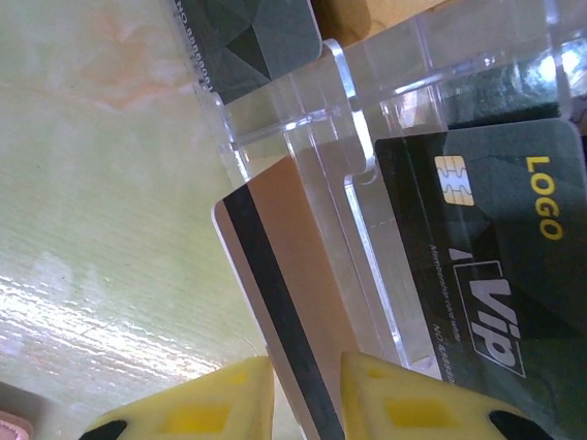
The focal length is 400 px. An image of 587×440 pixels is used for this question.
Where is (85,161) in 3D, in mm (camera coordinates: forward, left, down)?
(122, 63, -18)

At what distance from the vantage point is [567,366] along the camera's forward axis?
76mm

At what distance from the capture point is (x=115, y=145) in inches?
4.81

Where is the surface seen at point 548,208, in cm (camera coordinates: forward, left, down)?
(6.7, -4.3, -0.2)

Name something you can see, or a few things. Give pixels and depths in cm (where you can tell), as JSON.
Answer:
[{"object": "tan card", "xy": [276, 265], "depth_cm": 9.3}, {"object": "credit cards", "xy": [255, 17], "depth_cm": 8.5}, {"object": "clear rack", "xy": [316, 100]}, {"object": "black card", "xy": [502, 265], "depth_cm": 8.0}]

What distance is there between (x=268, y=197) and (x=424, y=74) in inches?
1.76

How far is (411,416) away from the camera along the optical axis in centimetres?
7.2

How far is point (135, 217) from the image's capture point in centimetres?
12.8

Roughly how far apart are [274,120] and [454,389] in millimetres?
86

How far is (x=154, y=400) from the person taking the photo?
0.07 metres

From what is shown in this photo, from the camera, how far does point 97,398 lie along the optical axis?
14.0 cm

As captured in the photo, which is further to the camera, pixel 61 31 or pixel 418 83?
pixel 61 31

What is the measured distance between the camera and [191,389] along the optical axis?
0.243ft

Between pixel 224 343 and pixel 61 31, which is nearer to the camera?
pixel 61 31

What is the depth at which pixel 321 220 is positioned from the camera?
12.8 centimetres

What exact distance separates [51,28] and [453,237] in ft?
0.40

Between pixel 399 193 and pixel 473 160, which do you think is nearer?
pixel 473 160

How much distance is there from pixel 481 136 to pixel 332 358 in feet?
0.23
